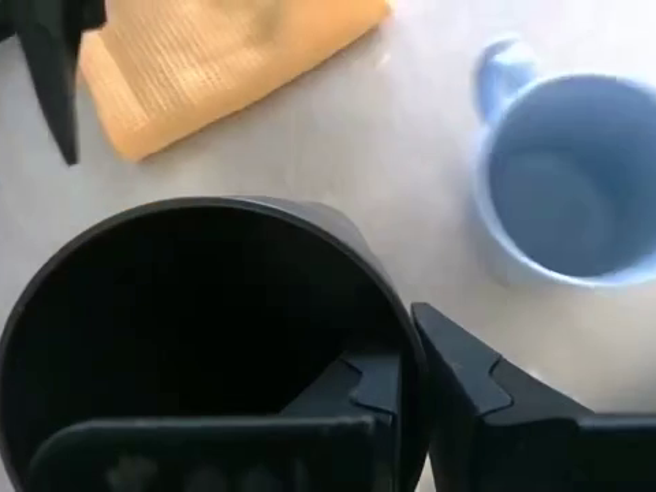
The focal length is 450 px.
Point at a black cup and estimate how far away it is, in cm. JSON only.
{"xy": [194, 308], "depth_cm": 13.4}
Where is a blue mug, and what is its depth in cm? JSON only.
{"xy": [592, 185], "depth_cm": 25.4}
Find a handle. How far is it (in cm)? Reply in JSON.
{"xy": [504, 67], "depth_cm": 19.0}
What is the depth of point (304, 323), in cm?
14.7
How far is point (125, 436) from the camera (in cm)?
3.3
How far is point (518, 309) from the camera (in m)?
0.257
